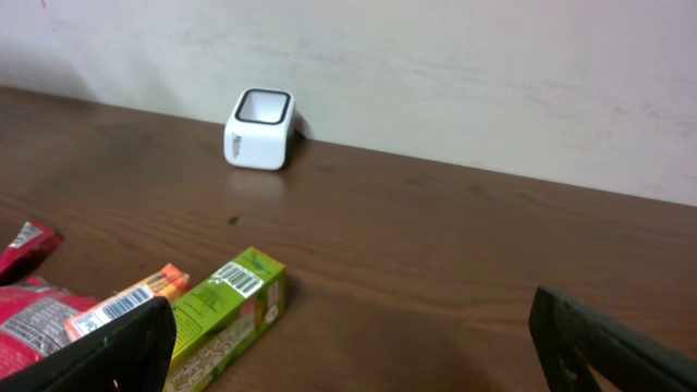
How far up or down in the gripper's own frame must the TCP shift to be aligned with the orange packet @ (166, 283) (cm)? 8.5 centimeters down
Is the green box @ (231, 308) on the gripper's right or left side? left
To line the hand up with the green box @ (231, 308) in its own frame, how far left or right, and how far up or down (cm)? 7.4 centimeters left; 9.1 centimeters down
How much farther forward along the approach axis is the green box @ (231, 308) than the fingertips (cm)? about 10.4 centimeters
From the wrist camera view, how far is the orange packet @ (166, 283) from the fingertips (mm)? about 194 millimeters
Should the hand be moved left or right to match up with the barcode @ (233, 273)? left
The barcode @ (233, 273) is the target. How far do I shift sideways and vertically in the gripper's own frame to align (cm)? 8.1 centimeters left; 8.5 centimeters down
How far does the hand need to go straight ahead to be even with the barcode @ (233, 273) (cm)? about 13.3 centimeters
